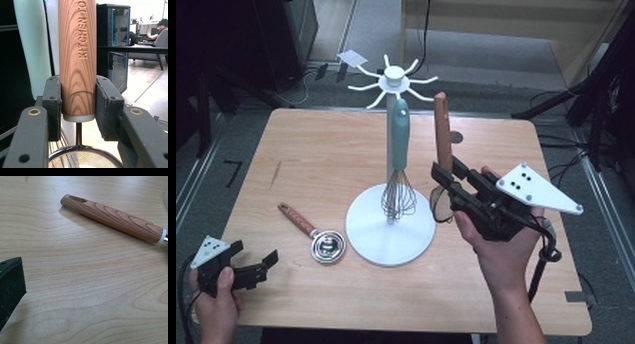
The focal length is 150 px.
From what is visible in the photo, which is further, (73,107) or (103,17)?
(103,17)

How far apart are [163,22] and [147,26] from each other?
0.996 meters

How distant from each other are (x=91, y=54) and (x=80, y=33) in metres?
0.014

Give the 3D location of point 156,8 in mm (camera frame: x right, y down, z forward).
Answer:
(1872, -1963, 4155)

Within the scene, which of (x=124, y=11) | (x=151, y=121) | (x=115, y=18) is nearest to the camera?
(x=151, y=121)

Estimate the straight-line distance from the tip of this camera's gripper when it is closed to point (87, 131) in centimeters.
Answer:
45.4

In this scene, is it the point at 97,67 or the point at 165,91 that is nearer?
the point at 97,67

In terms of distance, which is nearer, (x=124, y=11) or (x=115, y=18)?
(x=115, y=18)

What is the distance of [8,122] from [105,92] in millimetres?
1405

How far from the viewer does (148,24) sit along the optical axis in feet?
14.106

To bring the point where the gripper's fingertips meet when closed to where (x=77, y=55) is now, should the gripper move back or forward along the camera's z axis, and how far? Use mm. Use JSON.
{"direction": "back", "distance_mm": 23}

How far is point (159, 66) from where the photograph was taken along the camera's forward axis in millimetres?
3297

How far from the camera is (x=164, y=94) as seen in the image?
2141mm

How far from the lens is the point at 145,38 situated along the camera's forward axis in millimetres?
3402

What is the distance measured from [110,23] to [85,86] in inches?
59.06

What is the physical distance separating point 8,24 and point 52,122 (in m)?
1.248

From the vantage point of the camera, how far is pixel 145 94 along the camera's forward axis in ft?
7.136

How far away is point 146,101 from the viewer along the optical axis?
200.4 centimetres

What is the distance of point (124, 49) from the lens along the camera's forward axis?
1180 millimetres

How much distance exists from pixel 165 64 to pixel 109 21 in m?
2.436

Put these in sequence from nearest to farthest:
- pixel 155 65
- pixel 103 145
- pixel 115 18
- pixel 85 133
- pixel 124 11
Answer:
pixel 103 145 → pixel 85 133 → pixel 115 18 → pixel 124 11 → pixel 155 65

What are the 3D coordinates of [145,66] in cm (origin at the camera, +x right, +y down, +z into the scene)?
(128.6, -37.8, 337.1)

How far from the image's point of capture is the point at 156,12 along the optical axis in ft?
13.739

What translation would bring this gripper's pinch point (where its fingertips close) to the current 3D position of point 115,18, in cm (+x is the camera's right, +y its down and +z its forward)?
(31.4, -65.6, 143.3)

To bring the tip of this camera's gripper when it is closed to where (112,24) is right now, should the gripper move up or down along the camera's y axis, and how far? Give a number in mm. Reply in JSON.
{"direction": "up", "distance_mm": 588}

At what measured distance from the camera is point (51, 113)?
76 millimetres

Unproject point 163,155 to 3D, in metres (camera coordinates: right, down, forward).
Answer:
(0.025, 0.023, 0.052)
